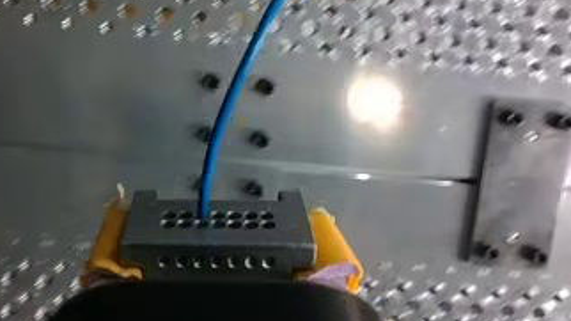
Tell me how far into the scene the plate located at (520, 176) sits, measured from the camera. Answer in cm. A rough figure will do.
31 centimeters
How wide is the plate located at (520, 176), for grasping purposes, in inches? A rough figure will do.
2 inches
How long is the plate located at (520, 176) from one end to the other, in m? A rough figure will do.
0.10 meters
